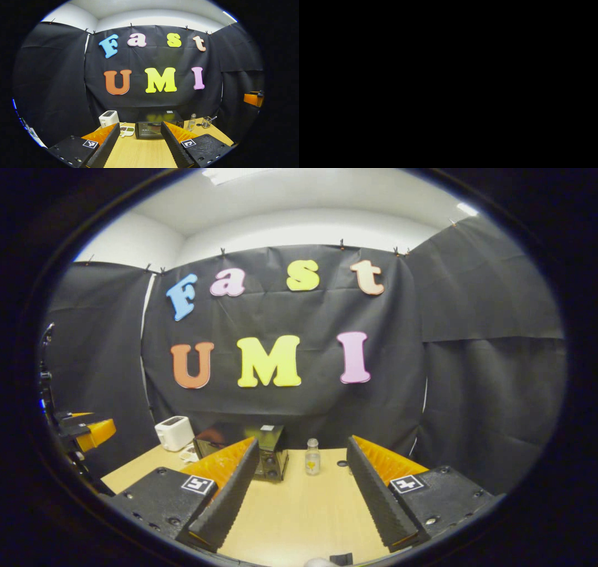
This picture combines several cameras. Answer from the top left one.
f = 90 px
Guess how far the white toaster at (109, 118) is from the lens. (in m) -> Around 0.545m.
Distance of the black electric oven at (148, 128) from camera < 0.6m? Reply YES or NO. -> YES.
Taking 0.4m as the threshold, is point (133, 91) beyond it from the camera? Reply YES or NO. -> YES.
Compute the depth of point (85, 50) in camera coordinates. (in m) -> Around 0.729m.
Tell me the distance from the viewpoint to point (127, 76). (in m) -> Around 0.830m.
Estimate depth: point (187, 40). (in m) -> Around 0.845m.
